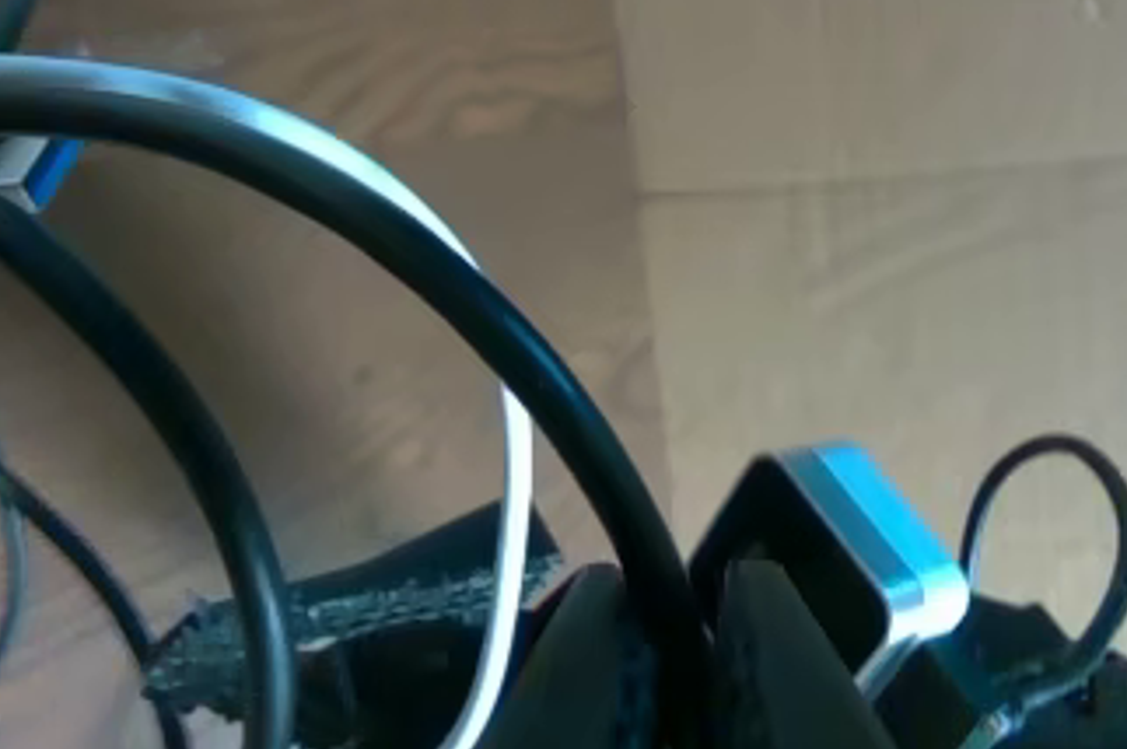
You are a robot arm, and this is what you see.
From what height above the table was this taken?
It's 35.5 cm up.

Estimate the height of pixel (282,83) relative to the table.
It's 0.0 cm up.

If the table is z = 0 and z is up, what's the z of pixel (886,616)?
Its height is 31.6 cm.

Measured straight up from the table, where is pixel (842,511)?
Its height is 30.7 cm.

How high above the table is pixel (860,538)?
It's 31.0 cm up.

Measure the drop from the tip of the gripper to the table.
The drop is 31.9 cm.

